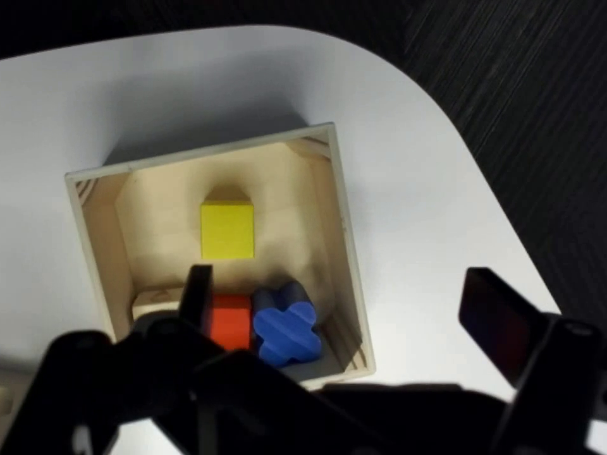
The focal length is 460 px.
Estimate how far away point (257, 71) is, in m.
0.276
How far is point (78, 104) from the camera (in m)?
0.274
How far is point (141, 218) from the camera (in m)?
0.285
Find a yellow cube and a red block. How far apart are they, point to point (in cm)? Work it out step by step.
Yellow cube: pixel (227, 231), depth: about 25.9 cm
Red block: pixel (231, 322), depth: about 26.6 cm
Offset in the image plane: about 5.2 cm
Depth offset = 26.6 - 25.9 = 0.7 cm
Total distance = sqrt(offset in the image plane^2 + depth offset^2) = sqrt(5.2^2 + 0.7^2) = 5.2 cm
